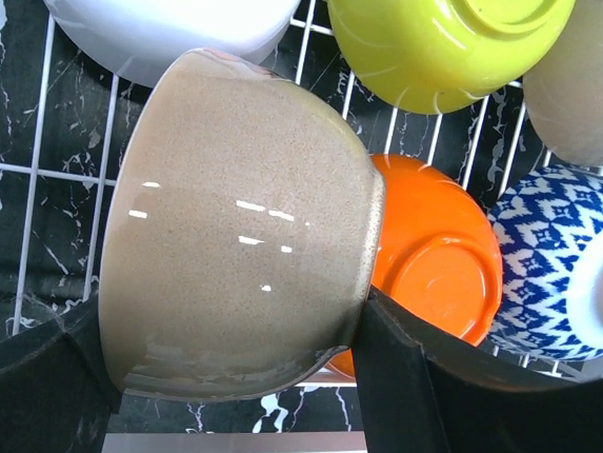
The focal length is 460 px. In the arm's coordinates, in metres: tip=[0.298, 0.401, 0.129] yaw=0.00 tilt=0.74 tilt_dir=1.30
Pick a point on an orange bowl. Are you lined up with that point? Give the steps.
Orange bowl: at (437, 268)
Spot straight below the gripper: (242, 290)
Gap right in the picture ≈ 0.085 m
Gap up in the picture ≈ -0.001 m
Picture right, in the arm's axes = (cos(yaw), sin(yaw)) = (cos(0.00), sin(0.00)) = (1.000, 0.000)
Picture up, in the arm's axes = (-sin(yaw), cos(yaw)) = (0.000, 1.000)
Move = gap right × picture right + gap up × picture up = 0.085 × (1.000, 0.000) + (-0.001) × (0.000, 1.000) = (0.085, -0.001) m
New position = tip + move = (0.298, 0.401) + (0.085, -0.001) = (0.383, 0.400) m
Length of the move = √(0.085² + (-0.001)²) = 0.085 m
Lined up (within 0.02 m)? 0.085 ≥ 0.02, so no
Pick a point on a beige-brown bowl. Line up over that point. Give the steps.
Beige-brown bowl: at (241, 237)
Spot straight below the gripper: (242, 290)
Gap right in the picture ≈ -0.009 m
Gap up in the picture ≈ 0.026 m
Picture right, in the arm's axes = (cos(yaw), sin(yaw)) = (cos(0.00), sin(0.00)) = (1.000, 0.000)
Picture up, in the arm's axes = (-sin(yaw), cos(yaw)) = (0.000, 1.000)
Move = gap right × picture right + gap up × picture up = -0.009 × (1.000, 0.000) + 0.026 × (0.000, 1.000) = (-0.009, 0.026) m
New position = tip + move = (0.298, 0.401) + (-0.009, 0.026) = (0.289, 0.427) m
Length of the move = √((-0.009)² + 0.026²) = 0.028 m
Already lined up (within 0.02 m)? 0.028 ≥ 0.02, so no
